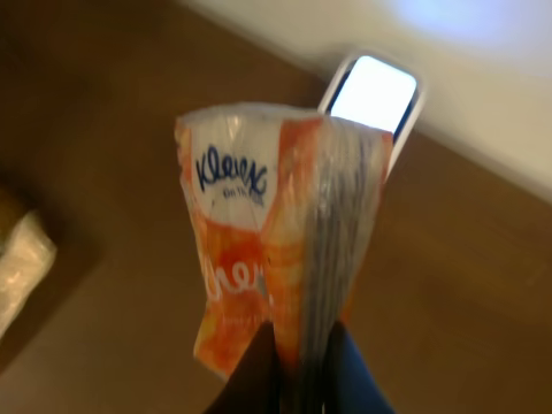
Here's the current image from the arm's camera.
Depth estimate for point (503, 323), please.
around 14.6 in

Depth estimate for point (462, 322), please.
around 14.6 in

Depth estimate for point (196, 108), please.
around 17.1 in

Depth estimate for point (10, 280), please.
around 13.5 in

